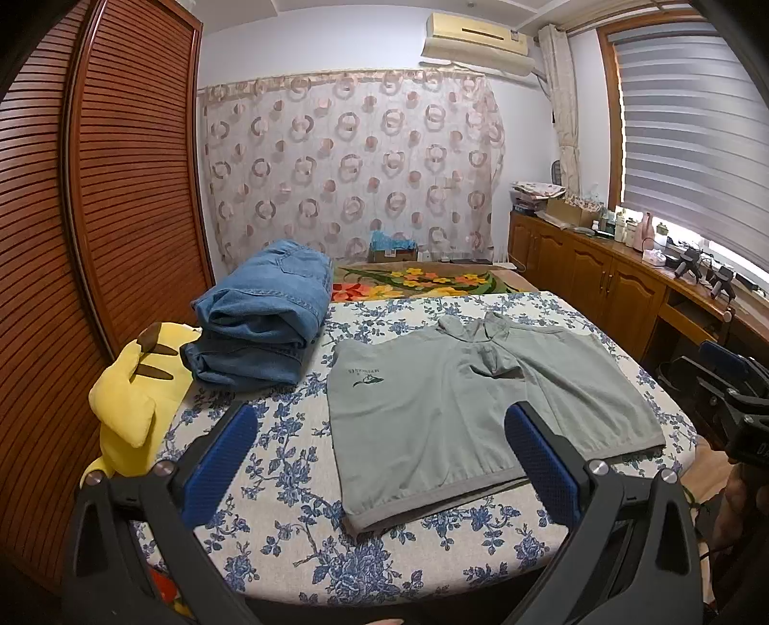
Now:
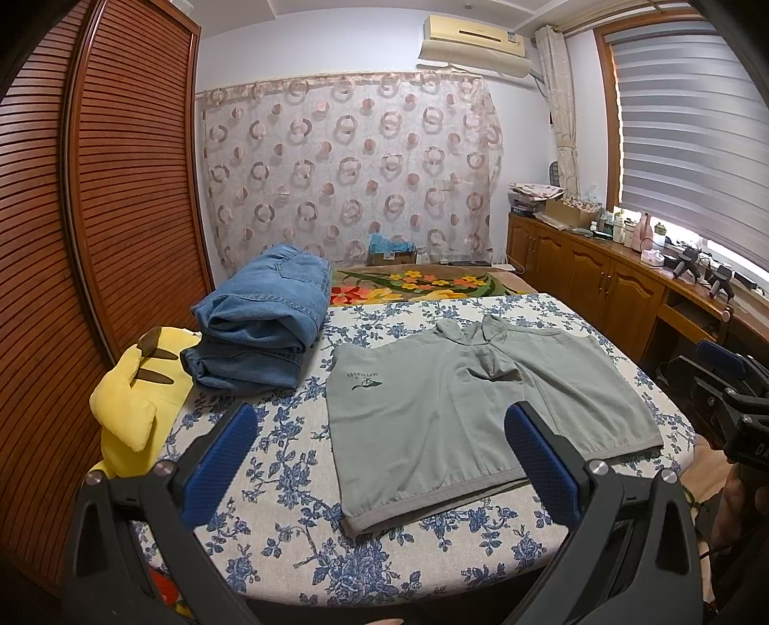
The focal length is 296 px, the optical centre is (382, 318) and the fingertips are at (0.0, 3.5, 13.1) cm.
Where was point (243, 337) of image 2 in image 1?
[244, 332]
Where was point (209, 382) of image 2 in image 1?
[209, 377]
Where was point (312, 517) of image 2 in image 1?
[312, 514]
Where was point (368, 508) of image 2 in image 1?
[370, 506]
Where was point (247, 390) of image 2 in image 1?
[247, 386]
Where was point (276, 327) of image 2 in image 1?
[277, 322]
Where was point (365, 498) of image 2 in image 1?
[366, 496]
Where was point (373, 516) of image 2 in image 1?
[374, 514]
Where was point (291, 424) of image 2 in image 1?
[291, 420]
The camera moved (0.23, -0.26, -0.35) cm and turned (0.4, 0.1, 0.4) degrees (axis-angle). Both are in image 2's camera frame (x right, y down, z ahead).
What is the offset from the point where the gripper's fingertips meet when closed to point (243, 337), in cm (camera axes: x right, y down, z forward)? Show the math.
In image 1: (244, 332)
Lens distortion: small
Without the rotation = (244, 332) rotated by (-0.4, -0.1, -0.4) degrees = (243, 335)
Disparity in y = 335 - 337 = -2 px, too small to triangulate
Depth ≈ 30.7 cm
Right of the camera ≈ -15.5 cm
Down from the camera ≈ 2.1 cm
Offset = (right, down, depth) - fingertips = (-15.5, 2.1, 30.7) - (0.0, 3.5, 13.1) = (-15.5, -1.4, 17.6) cm
Between the fingers? no
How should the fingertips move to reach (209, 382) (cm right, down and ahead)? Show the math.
In image 1: (209, 377)
Lens distortion: too large to triangulate
Depth ≈ 29.9 cm
Right of the camera ≈ -20.2 cm
Down from the camera ≈ 7.4 cm
Offset = (right, down, depth) - fingertips = (-20.2, 7.4, 29.9) - (0.0, 3.5, 13.1) = (-20.2, 3.9, 16.8) cm
Between the fingers? no
